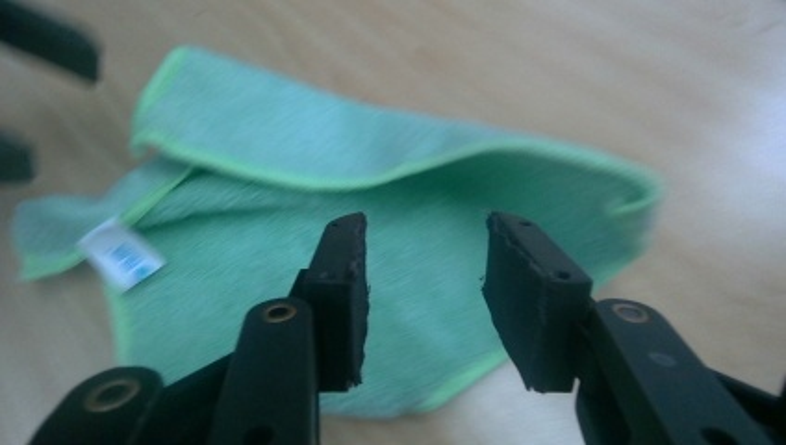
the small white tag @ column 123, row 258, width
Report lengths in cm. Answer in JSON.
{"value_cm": 2.4}
